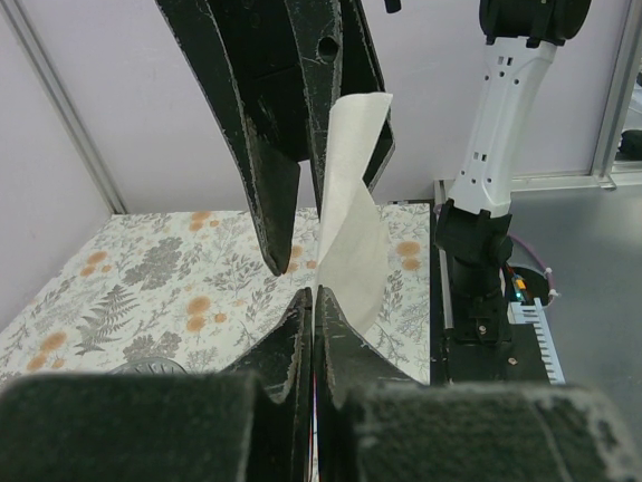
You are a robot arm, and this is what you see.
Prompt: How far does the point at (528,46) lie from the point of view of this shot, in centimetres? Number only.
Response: 43.9

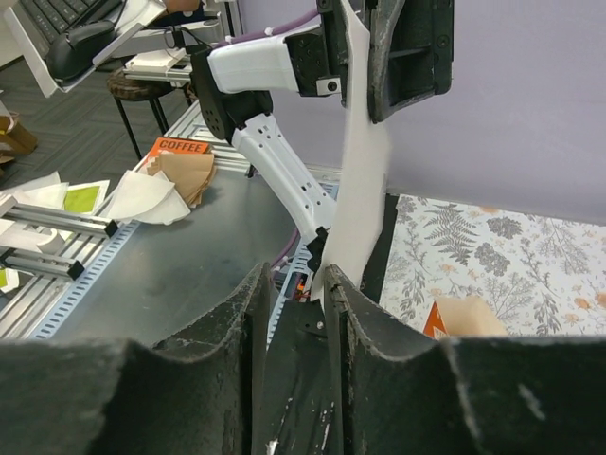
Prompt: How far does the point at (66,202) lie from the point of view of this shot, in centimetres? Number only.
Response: 205.7

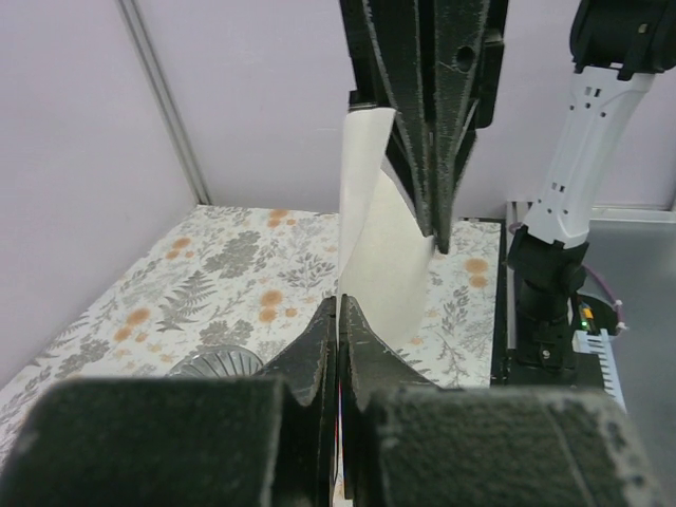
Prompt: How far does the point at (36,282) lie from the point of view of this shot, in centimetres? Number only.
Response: 68.4

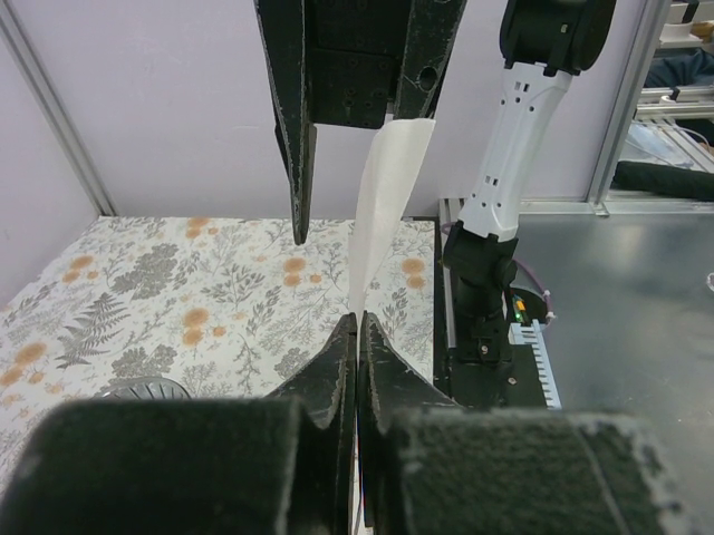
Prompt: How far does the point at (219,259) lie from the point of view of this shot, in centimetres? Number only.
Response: 78.2

